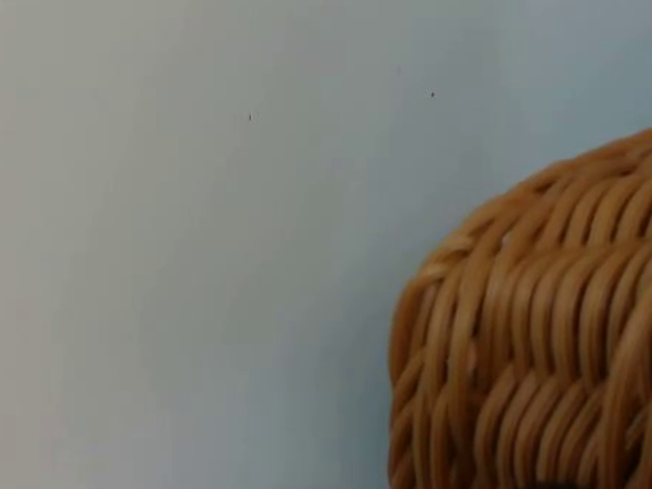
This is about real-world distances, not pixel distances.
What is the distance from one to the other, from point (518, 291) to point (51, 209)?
15.7 centimetres

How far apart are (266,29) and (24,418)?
141mm

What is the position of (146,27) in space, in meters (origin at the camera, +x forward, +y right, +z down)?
(0.256, -0.051, -0.061)

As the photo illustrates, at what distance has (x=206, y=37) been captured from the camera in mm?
273

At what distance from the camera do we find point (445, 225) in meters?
0.383

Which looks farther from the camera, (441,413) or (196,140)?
(196,140)

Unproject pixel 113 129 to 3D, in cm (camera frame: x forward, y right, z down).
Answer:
(25.2, -6.0, -3.2)

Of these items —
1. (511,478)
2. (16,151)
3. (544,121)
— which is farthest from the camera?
(544,121)

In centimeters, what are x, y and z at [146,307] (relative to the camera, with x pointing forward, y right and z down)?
(26.8, -5.4, 1.9)

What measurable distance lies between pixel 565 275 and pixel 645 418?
0.87 inches

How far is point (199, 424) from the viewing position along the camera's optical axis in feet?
0.951

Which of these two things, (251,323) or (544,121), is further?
(544,121)

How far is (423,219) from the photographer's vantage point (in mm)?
370

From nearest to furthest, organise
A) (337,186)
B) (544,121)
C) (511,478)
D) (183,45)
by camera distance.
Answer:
(511,478)
(183,45)
(337,186)
(544,121)

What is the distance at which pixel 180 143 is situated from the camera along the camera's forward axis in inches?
10.64

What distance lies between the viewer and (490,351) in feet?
0.401

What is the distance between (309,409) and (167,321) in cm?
8.0

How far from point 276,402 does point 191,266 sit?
67mm

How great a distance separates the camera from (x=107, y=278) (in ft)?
0.840

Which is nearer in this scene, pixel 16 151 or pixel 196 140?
pixel 16 151

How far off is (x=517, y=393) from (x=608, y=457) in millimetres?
17

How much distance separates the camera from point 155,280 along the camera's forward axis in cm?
26.9

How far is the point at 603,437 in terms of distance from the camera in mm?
102
